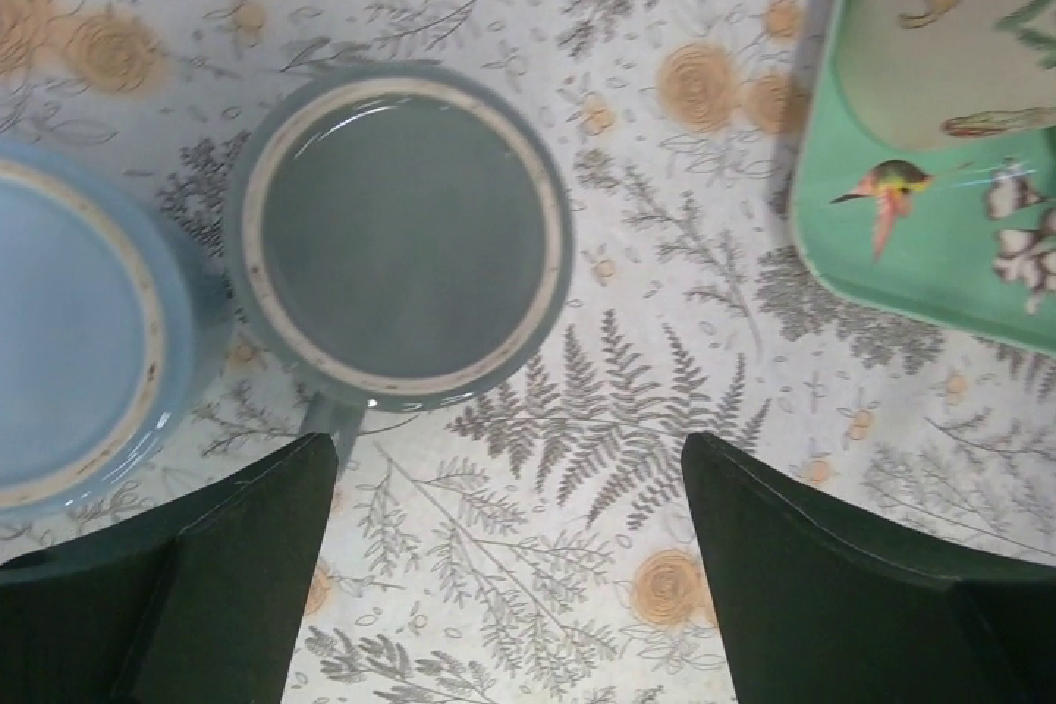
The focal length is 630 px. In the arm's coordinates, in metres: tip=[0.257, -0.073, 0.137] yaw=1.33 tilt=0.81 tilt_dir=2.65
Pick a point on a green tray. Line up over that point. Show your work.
Green tray: pixel (1014, 277)
Going straight down, the gripper lands at: (477, 407)
Offset right in the picture ≈ 0.306 m
Offset up in the picture ≈ 0.045 m
Picture right, in the arm's axes = (cos(yaw), sin(yaw)) = (cos(1.33), sin(1.33)) = (0.238, 0.971)
Picture up, in the arm's axes = (-sin(yaw), cos(yaw)) = (-0.971, 0.238)
Move = offset right × picture right + offset up × picture up = 0.306 × (0.238, 0.971) + 0.045 × (-0.971, 0.238) = (0.029, 0.308) m
Target = tip + move = (0.257, -0.073) + (0.029, 0.308) = (0.286, 0.235) m
Distance to move = √(0.029² + 0.308²) = 0.309 m
Lined up to begin with (within 0.02 m)? 0.309 ≥ 0.02, so no
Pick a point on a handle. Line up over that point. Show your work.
Handle: pixel (330, 418)
Going straight down, the gripper lands at: (477, 407)
Offset right in the picture ≈ -0.047 m
Offset up in the picture ≈ -0.016 m
Picture right, in the arm's axes = (cos(yaw), sin(yaw)) = (cos(1.33), sin(1.33)) = (0.238, 0.971)
Picture up, in the arm's axes = (-sin(yaw), cos(yaw)) = (-0.971, 0.238)
Move = offset right × picture right + offset up × picture up = -0.047 × (0.238, 0.971) + (-0.016) × (-0.971, 0.238) = (0.004, -0.049) m
Target = tip + move = (0.257, -0.073) + (0.004, -0.049) = (0.261, -0.122) m
Distance to move = √(0.004² + (-0.049)²) = 0.049 m
Lined up to begin with (within 0.02 m)? 0.049 ≥ 0.02, so no
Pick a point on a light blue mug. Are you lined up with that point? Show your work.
Light blue mug: pixel (63, 311)
Going straight down, the gripper lands at: (477, 407)
Offset right in the picture ≈ -0.109 m
Offset up in the picture ≈ 0.030 m
Picture right, in the arm's axes = (cos(yaw), sin(yaw)) = (cos(1.33), sin(1.33)) = (0.238, 0.971)
Picture up, in the arm's axes = (-sin(yaw), cos(yaw)) = (-0.971, 0.238)
Move = offset right × picture right + offset up × picture up = -0.109 × (0.238, 0.971) + 0.030 × (-0.971, 0.238) = (-0.055, -0.099) m
Target = tip + move = (0.257, -0.073) + (-0.055, -0.099) = (0.202, -0.172) m
Distance to move = √((-0.055)² + (-0.099)²) = 0.113 m
Lined up (within 0.02 m)? 0.113 ≥ 0.02, so no
